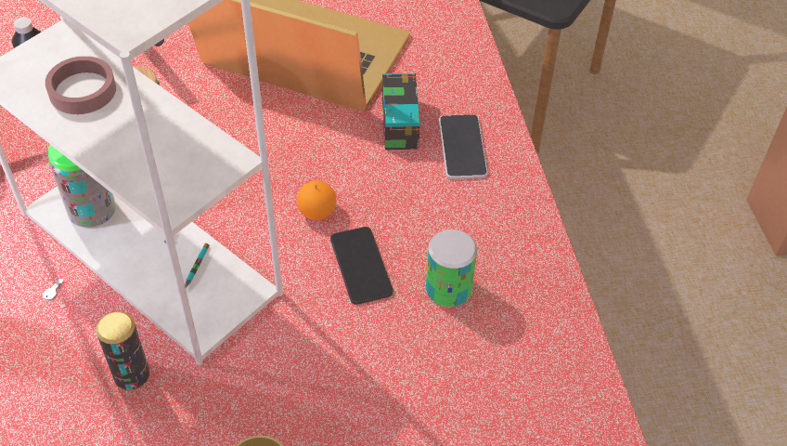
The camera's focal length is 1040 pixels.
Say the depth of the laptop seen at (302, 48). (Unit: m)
1.80
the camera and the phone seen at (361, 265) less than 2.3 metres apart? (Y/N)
Y
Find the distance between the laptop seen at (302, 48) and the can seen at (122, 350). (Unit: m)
0.64
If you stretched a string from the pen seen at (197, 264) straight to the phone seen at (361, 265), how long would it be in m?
0.26
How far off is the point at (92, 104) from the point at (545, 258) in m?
0.75
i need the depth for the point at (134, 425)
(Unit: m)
1.50
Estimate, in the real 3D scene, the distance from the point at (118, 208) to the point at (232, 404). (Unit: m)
0.42
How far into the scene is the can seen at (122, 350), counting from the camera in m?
1.45
